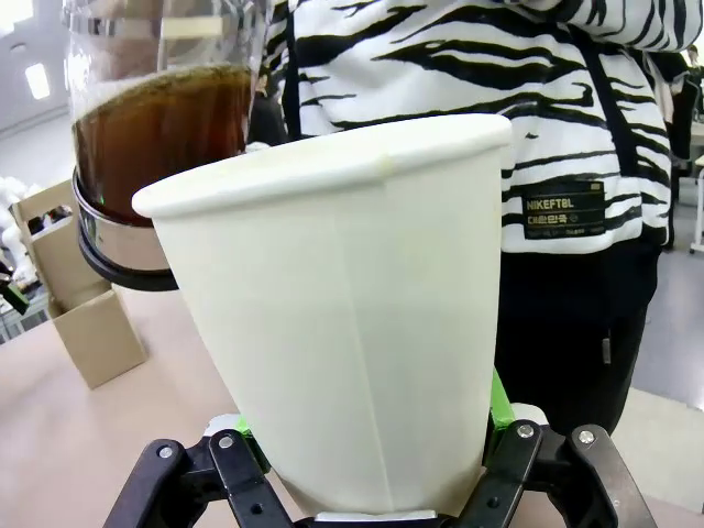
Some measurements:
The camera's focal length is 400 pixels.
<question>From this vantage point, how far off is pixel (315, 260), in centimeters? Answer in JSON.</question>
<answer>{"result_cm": 6.2}</answer>
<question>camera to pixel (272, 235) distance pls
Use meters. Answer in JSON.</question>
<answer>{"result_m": 0.062}</answer>
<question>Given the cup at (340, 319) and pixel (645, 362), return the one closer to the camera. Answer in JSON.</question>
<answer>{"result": "cup at (340, 319)"}</answer>
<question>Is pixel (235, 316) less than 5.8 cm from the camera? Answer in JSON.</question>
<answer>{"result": false}</answer>
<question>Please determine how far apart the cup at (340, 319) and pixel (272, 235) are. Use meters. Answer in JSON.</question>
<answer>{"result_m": 0.018}</answer>
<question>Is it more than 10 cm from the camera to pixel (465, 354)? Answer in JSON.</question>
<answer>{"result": false}</answer>
